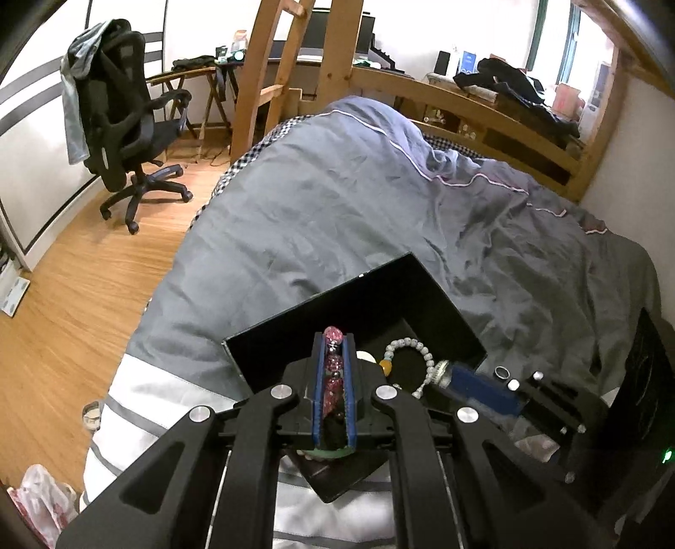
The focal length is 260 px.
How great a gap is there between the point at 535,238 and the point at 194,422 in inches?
21.61

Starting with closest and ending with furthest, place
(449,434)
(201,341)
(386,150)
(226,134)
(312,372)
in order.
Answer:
1. (449,434)
2. (312,372)
3. (201,341)
4. (386,150)
5. (226,134)

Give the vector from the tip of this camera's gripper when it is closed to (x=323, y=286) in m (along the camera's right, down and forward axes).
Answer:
(-0.011, -0.031, 0.116)

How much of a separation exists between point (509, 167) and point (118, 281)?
1.479m

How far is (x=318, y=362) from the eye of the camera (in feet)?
0.314

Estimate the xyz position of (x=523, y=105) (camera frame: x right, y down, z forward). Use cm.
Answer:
(69.4, -65.3, 60.3)

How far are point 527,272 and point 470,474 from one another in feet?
1.288

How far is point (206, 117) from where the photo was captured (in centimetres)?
140.4

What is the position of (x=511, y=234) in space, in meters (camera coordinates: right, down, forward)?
(0.310, -0.084, 0.379)

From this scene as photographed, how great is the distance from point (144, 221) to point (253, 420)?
1.463m

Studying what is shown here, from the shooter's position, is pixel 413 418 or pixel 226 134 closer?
pixel 413 418

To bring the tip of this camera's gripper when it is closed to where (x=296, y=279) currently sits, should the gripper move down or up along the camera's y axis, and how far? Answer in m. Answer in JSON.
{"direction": "up", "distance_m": 0.037}

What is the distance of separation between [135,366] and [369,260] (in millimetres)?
257

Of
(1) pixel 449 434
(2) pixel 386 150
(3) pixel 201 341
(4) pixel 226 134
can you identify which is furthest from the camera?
(4) pixel 226 134

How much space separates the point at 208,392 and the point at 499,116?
40.51 inches

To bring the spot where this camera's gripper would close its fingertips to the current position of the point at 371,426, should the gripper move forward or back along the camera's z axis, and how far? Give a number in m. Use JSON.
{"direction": "back", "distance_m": 0.064}

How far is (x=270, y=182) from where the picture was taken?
0.966 ft

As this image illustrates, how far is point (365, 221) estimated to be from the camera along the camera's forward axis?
0.305 m

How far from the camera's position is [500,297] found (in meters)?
0.308

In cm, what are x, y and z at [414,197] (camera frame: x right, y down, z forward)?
(13.2, -14.4, 41.4)

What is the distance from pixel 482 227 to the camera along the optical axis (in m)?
0.389

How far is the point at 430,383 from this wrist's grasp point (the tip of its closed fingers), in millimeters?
62

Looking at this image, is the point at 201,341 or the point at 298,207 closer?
the point at 201,341

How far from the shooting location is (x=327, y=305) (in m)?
0.188

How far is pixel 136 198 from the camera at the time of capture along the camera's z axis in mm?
1031

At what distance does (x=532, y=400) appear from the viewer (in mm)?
115

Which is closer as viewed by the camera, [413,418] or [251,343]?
[413,418]
